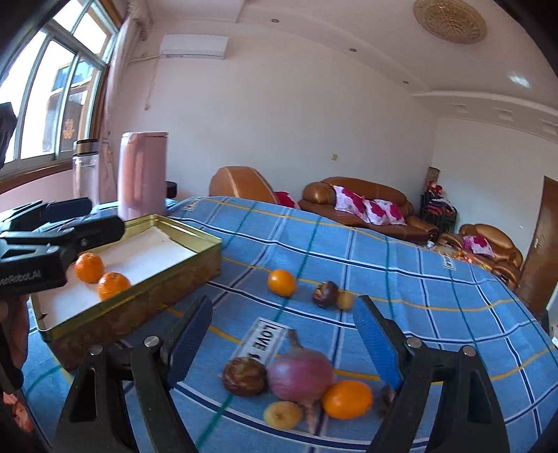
How far back from the lens is the blue tablecloth at pixel (401, 279)?
[A] 0.35 m [B] 0.09 m [C] 0.68 m [D] 0.18 m
A
Do you think pixel (225, 130) or pixel (413, 210) is closer to the camera?
[A] pixel (225, 130) [B] pixel (413, 210)
A
Between pixel (433, 170) and pixel (175, 160), which is further from where the shot was taken?
[A] pixel (433, 170) [B] pixel (175, 160)
A
